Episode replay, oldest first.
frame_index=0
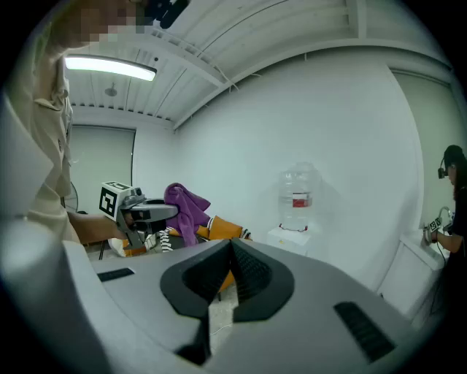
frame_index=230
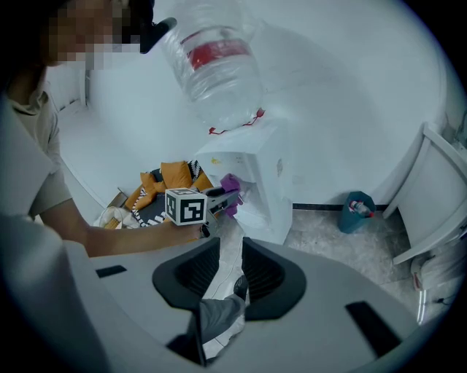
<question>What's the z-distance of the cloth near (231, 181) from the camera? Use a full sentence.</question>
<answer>The depth at the cloth near (231, 181) is 33 centimetres.</answer>
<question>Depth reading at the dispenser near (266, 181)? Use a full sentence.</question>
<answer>Along the camera's viewing axis, the dispenser near (266, 181) is 33 centimetres out.</answer>
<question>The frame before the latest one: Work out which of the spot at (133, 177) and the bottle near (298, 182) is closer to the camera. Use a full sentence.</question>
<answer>Between the bottle near (298, 182) and the spot at (133, 177), the nearer to the camera turns out to be the bottle near (298, 182).</answer>
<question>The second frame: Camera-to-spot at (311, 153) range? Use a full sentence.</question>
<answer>As far as I can tell, the spot at (311, 153) is 56 centimetres from the camera.</answer>
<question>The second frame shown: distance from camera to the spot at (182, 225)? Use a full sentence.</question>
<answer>The distance between the lens and the spot at (182, 225) is 23 centimetres.</answer>
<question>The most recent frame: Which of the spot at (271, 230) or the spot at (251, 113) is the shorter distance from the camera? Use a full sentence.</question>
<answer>For the spot at (271, 230) versus the spot at (251, 113), closer to the camera is the spot at (251, 113).</answer>
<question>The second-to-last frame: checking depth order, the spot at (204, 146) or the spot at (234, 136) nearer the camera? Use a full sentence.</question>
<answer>In the depth comparison of the spot at (204, 146) and the spot at (234, 136), the closer one is the spot at (234, 136).</answer>
